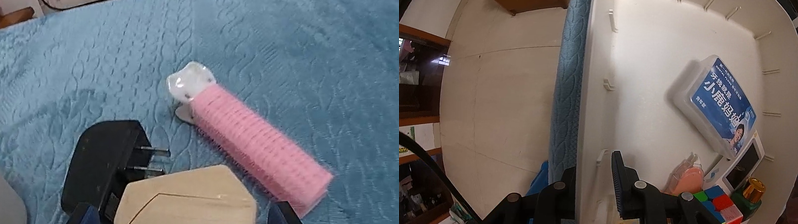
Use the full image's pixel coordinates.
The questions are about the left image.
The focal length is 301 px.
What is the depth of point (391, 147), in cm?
14.7
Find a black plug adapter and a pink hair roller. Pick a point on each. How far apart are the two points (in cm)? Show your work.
Black plug adapter: at (101, 168), depth ≈ 14.3 cm
Pink hair roller: at (258, 154), depth ≈ 13.7 cm
Difference across the image ≈ 7.5 cm
Depth difference = 14.3 − 13.7 = 0.6 cm
Distance = √(difference across the image² + depth difference²) = √(7.5² + 0.6²) = 7.5 cm
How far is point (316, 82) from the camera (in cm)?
18.9
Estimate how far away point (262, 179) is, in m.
0.14
